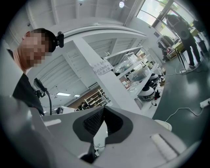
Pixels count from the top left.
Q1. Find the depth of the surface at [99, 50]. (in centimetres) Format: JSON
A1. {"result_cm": 200.3}

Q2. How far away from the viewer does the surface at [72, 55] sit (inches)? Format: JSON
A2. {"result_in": 55.0}

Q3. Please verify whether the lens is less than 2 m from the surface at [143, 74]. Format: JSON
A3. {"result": true}

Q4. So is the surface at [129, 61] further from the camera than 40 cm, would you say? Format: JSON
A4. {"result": true}

